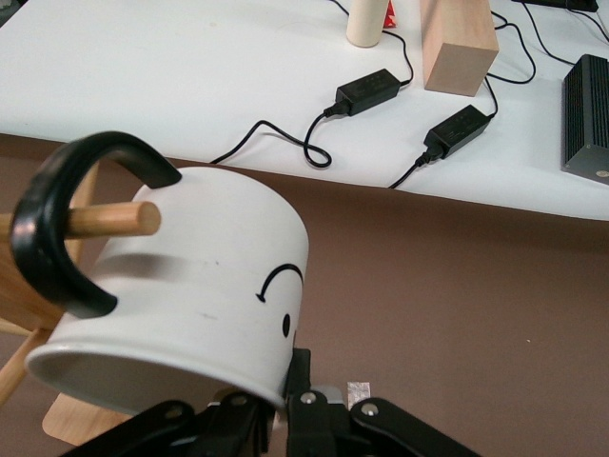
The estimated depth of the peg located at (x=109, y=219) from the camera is 97 millimeters.
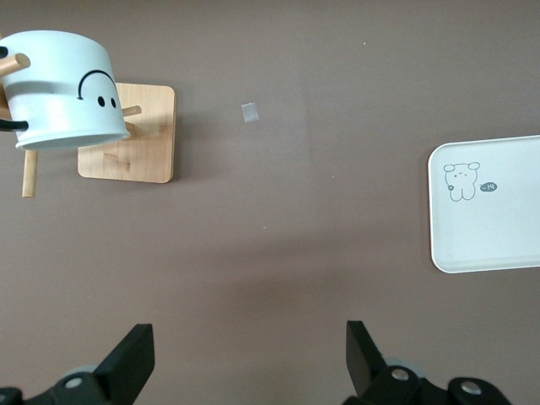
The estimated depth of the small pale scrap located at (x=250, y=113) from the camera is 544 millimeters.
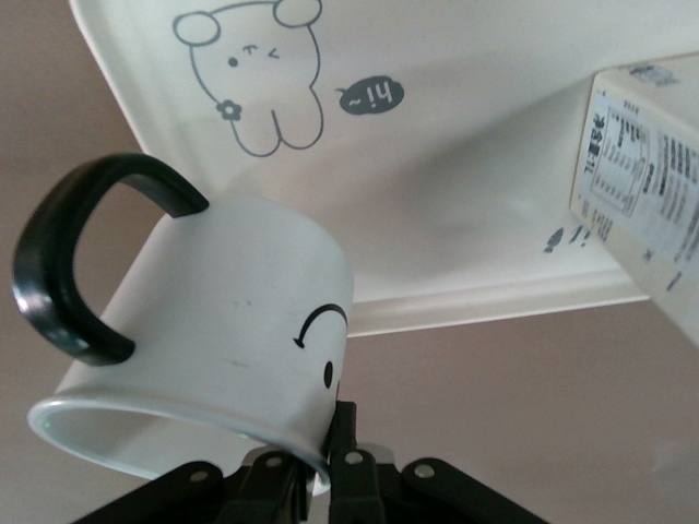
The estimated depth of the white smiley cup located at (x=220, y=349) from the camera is 108 millimeters.
